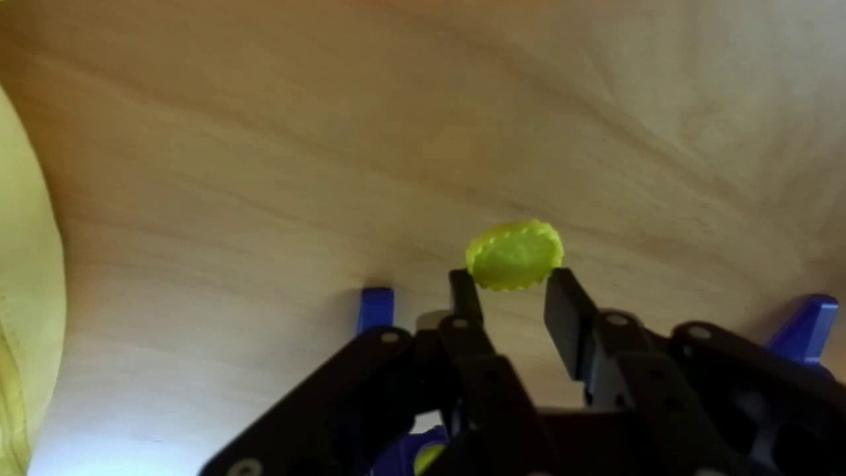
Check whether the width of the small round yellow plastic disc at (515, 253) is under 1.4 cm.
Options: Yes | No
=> No
